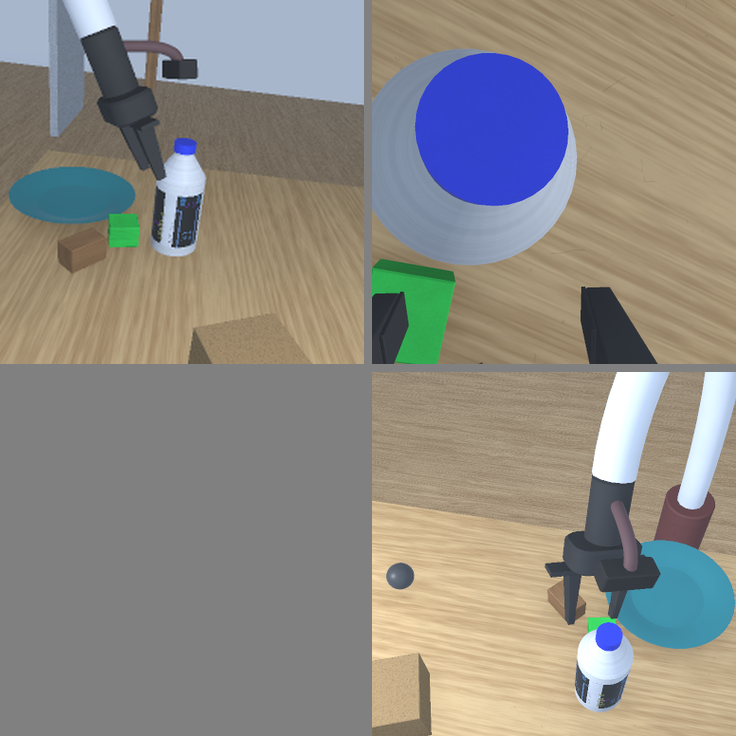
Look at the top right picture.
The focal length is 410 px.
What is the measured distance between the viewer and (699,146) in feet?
0.915

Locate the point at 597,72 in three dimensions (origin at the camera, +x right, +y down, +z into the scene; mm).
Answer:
(27, -69, 261)

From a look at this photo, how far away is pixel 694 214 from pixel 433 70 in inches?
8.38

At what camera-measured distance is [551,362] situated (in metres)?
0.245

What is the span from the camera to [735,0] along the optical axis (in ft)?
0.957

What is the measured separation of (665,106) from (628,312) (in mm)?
134

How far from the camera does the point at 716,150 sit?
11.11 inches

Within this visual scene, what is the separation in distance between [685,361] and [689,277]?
0.176ft

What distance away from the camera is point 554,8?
255 millimetres

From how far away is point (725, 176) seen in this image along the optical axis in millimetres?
283

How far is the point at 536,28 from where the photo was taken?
251mm

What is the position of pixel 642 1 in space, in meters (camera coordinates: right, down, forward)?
(0.058, -0.118, 0.272)

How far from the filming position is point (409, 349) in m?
0.192

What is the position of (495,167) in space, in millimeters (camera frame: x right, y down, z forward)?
(-11, -3, 79)

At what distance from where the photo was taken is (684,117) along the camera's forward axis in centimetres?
27.7

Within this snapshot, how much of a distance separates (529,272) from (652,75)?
14.9 centimetres

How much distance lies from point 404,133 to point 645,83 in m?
0.202
